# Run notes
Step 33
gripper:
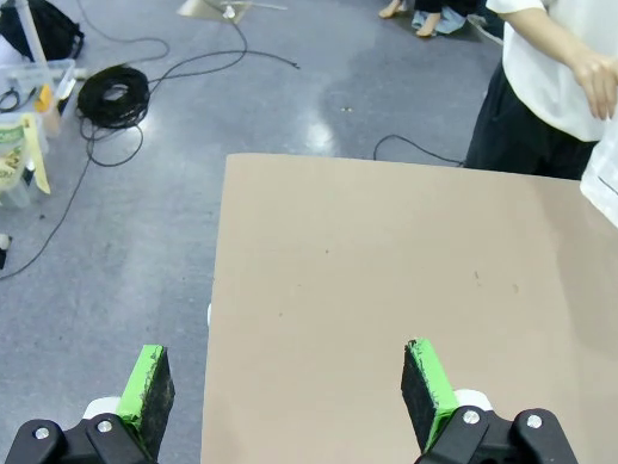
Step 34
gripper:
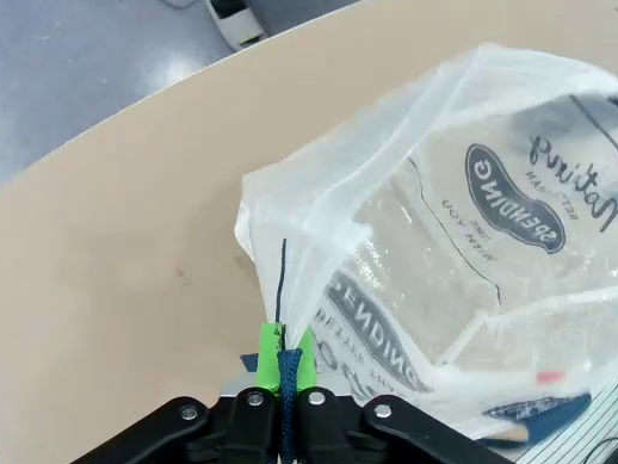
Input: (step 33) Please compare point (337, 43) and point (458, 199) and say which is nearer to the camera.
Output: I'd say point (458, 199).
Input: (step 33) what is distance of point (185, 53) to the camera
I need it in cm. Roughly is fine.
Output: Its depth is about 198 cm.
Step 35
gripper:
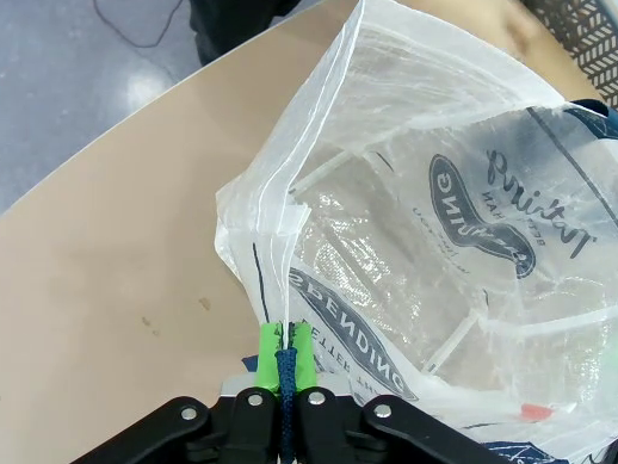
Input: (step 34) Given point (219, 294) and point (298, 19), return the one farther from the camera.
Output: Point (298, 19) is farther.
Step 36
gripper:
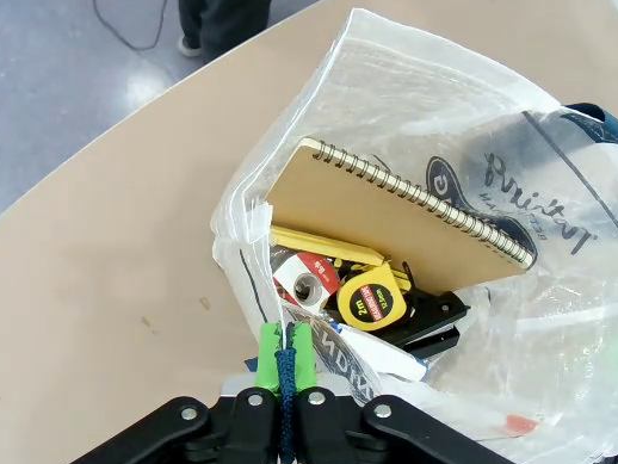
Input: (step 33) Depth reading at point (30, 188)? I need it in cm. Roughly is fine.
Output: Somewhere near 151 cm.
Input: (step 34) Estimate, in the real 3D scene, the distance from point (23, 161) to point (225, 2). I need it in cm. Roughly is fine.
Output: About 82 cm.
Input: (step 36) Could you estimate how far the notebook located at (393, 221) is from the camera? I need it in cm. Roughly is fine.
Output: I'd estimate 28 cm.
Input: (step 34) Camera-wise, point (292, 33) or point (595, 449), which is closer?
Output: It looks like point (292, 33) is nearer.
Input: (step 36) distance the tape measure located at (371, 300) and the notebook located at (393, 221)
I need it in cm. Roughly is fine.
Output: It's about 9 cm.
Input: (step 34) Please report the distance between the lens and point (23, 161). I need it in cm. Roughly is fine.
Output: 115 cm or so.
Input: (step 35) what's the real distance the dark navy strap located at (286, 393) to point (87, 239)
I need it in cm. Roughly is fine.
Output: Somewhere around 33 cm.
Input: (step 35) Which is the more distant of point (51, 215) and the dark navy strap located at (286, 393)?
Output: Point (51, 215) is the farther one.
